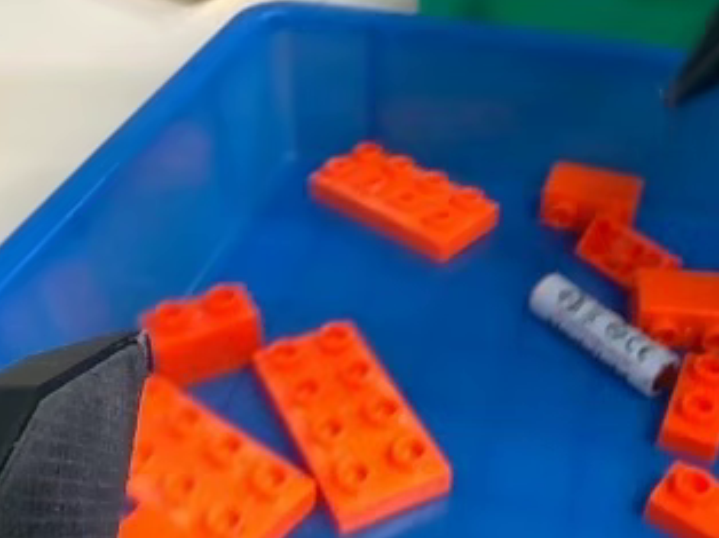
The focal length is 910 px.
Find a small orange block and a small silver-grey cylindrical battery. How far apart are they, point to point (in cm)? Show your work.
Small orange block: pixel (372, 461), depth: about 22.8 cm
Small silver-grey cylindrical battery: pixel (646, 365), depth: about 24.8 cm
Difference in the image plane: about 7.9 cm
Depth difference = 24.8 - 22.8 = 2.0 cm
Total distance = sqrt(difference in the image plane^2 + depth difference^2) = sqrt(7.9^2 + 2.0^2) = 8.1 cm
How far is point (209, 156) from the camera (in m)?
0.294
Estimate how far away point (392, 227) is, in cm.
30.6
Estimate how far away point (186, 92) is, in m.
0.278
